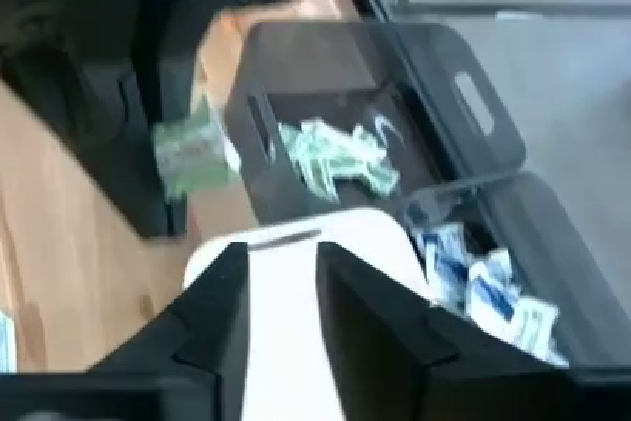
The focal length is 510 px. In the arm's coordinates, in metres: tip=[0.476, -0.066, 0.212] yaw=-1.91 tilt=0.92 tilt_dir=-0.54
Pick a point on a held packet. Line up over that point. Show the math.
Held packet: pixel (190, 158)
Where the gripper would land: (167, 401)
Gap right in the picture ≈ -0.021 m, after correcting for the viewing angle (in raw pixels, the point is right of the landing spot)
Gap up in the picture ≈ 0.045 m
Picture right, in the arm's axes = (cos(yaw), sin(yaw)) = (cos(-1.91), sin(-1.91)) = (-0.333, -0.943)
Picture up, in the arm's axes = (-sin(yaw), cos(yaw)) = (0.943, -0.333)
Move = gap right · picture right + gap up · picture up = -0.021 · (-0.333, -0.943) + 0.045 · (0.943, -0.333) = (0.049, 0.005) m
New position = tip + move = (0.476, -0.066) + (0.049, 0.005) = (0.525, -0.061) m
Distance to move = √(0.049² + 0.005²) = 0.049 m
Lined up to begin with (within 0.02 m)? 0.049 ≥ 0.02, so no
